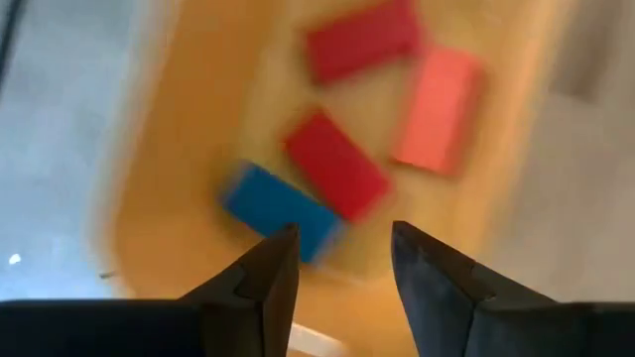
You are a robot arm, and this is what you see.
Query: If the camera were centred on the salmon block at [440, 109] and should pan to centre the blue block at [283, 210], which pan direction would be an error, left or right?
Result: Right
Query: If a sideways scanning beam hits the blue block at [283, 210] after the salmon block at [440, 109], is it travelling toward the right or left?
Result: Left
